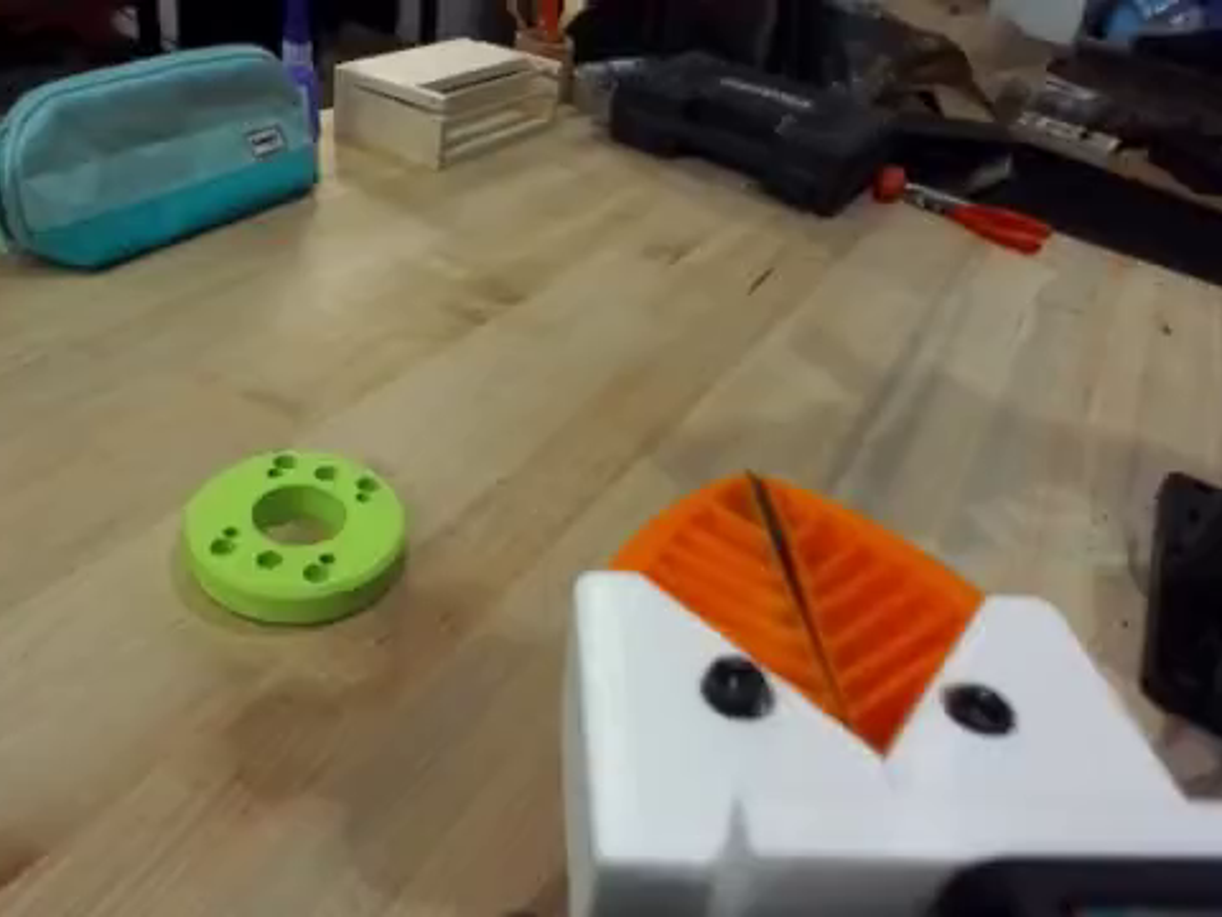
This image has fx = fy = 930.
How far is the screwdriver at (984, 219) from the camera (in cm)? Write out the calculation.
Actual span ≈ 15.3 cm
Edge pixels: (877, 180), (1045, 241)
Apparent span = √((1045 − 877)² + (241 − 180)²) = 179 px
Depth = focal length × actual span / apparent span = 930 × 15.3 / 179 = 79.5 cm
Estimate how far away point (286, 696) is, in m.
0.337
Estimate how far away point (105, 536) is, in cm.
38.5
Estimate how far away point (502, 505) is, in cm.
43.9
